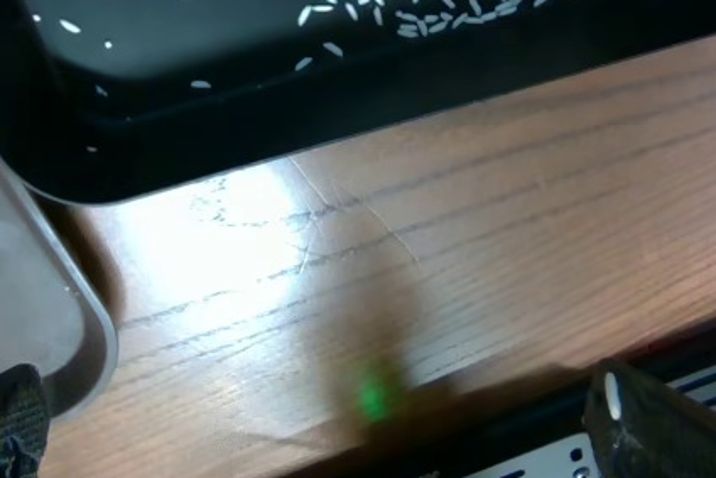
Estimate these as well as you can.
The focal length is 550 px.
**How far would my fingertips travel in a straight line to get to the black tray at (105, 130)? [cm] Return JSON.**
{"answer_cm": 12.6}

